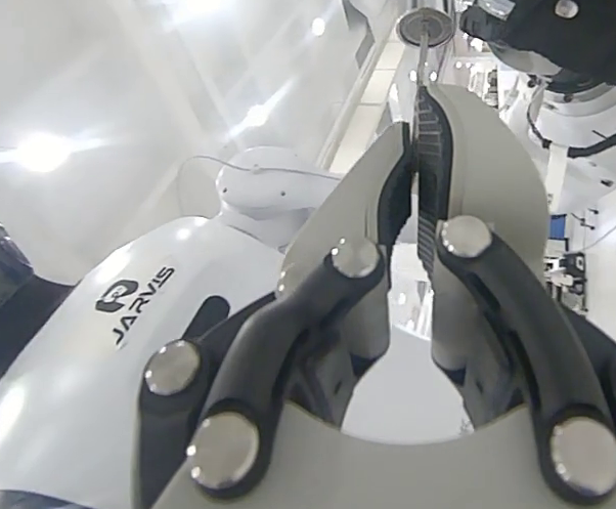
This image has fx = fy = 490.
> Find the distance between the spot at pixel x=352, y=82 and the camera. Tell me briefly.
That's 5.571 meters.
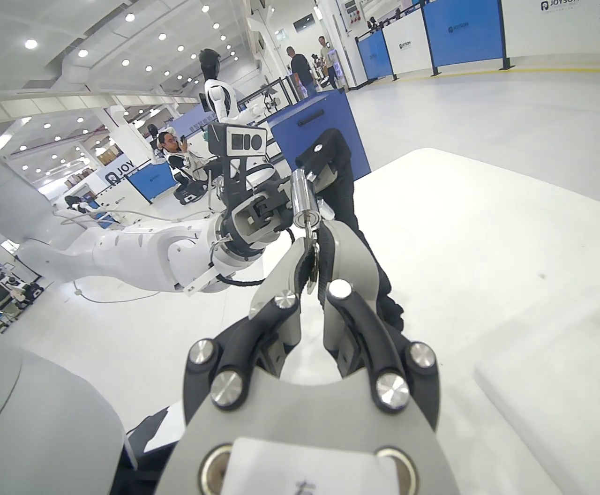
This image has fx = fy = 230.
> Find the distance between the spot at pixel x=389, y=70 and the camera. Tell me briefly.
That's 4.416 meters.
